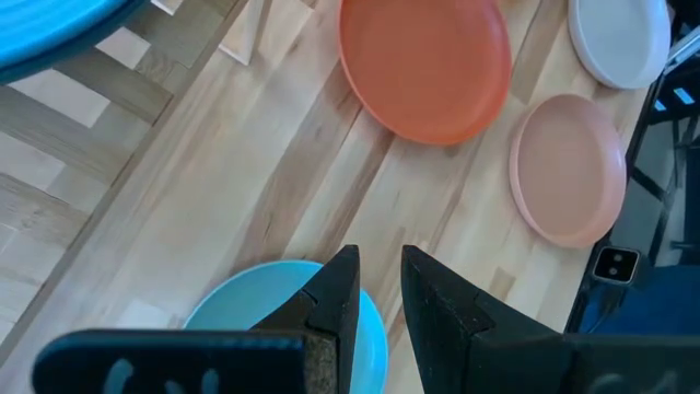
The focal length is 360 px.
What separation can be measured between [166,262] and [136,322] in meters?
0.051

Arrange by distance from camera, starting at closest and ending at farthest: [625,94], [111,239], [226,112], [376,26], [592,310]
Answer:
1. [111,239]
2. [226,112]
3. [376,26]
4. [592,310]
5. [625,94]

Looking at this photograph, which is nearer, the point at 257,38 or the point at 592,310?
the point at 257,38

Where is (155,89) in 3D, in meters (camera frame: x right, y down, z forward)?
(-0.076, -0.043, 0.137)

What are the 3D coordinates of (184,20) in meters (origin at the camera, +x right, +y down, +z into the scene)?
(-0.067, -0.072, 0.141)

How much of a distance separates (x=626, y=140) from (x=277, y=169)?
490mm

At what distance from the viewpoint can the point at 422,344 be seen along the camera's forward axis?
8.5 centimetres

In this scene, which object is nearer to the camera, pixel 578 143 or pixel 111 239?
pixel 111 239

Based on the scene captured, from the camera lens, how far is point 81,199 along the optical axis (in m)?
0.127

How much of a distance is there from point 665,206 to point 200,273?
8.180ft

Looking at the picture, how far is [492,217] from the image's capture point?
0.405m

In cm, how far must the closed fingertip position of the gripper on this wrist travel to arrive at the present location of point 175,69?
11.1

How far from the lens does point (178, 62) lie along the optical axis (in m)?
0.140

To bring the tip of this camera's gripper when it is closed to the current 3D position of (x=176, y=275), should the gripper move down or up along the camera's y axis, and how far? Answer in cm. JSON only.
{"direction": "down", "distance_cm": 4.2}

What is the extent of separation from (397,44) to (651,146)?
2.246m

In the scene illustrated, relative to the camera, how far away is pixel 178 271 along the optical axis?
290 mm

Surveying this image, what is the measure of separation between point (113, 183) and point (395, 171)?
268mm

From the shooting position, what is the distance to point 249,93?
0.313 meters

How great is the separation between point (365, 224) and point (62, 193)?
0.254 metres

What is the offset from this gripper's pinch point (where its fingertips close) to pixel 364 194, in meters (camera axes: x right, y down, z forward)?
(0.002, -0.025, 0.240)

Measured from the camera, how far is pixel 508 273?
411 millimetres

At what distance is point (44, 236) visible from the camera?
12.3 centimetres

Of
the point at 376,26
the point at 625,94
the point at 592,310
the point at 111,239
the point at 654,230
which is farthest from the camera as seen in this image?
the point at 654,230

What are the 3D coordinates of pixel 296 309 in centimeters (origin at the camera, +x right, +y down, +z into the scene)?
(-1.0, 2.0, 6.5)

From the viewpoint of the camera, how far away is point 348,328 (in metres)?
0.065

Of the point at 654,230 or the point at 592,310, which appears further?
the point at 654,230

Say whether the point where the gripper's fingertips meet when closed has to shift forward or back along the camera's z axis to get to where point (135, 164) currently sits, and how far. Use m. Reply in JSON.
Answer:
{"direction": "forward", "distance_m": 0.032}
